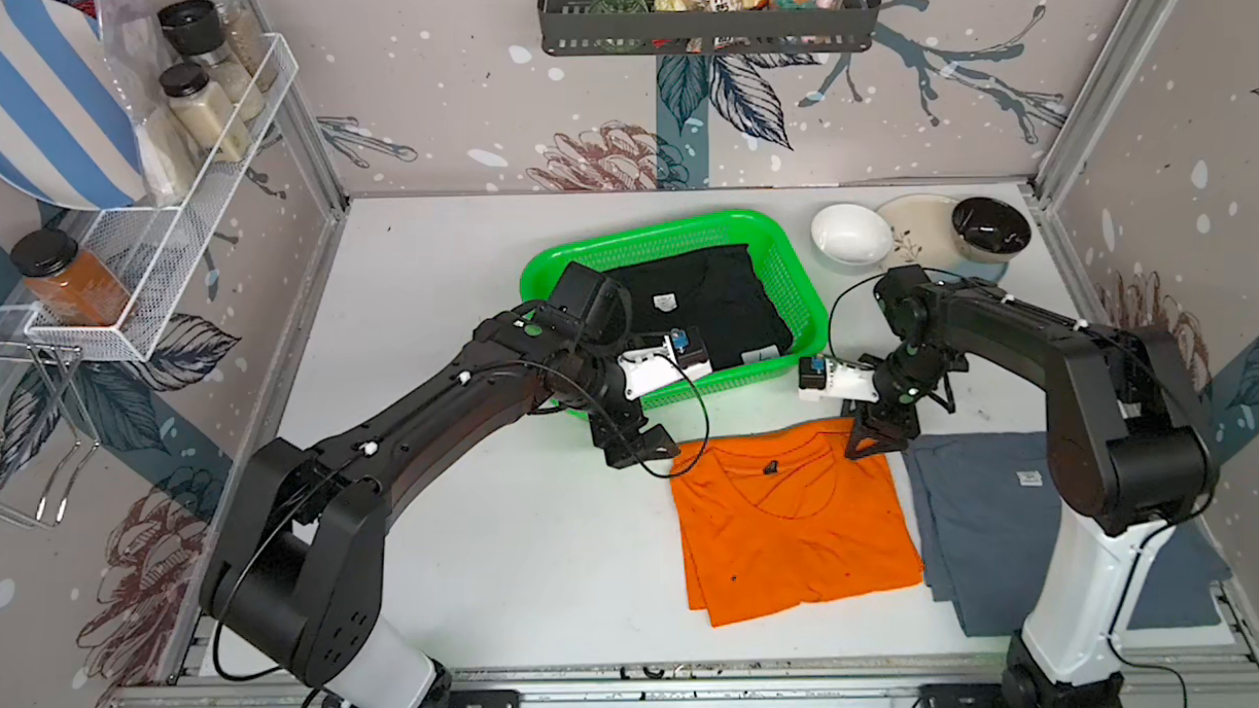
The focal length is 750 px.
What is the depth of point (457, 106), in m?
1.170
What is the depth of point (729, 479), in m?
0.902
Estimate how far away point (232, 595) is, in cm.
45.2
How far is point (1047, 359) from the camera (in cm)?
55.6
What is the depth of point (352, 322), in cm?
107.7
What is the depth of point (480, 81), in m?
1.133
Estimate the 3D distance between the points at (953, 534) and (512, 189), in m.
0.836
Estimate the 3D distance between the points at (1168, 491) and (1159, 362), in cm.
9.0
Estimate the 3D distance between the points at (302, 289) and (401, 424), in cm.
77.1
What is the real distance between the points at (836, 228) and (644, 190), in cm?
33.2
